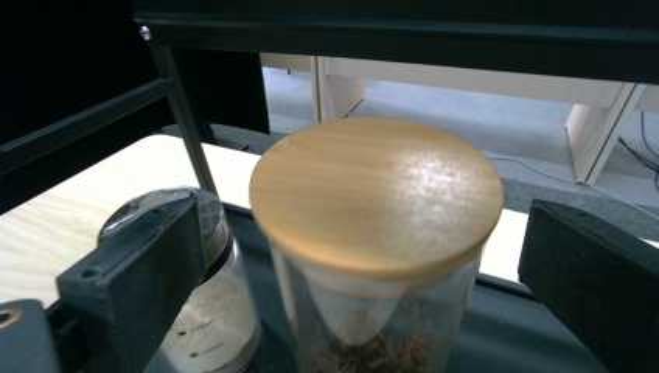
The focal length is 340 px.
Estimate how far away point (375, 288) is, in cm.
7.7
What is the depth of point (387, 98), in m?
2.150
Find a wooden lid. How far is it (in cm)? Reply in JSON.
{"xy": [376, 191], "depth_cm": 8.7}
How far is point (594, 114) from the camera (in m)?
1.356
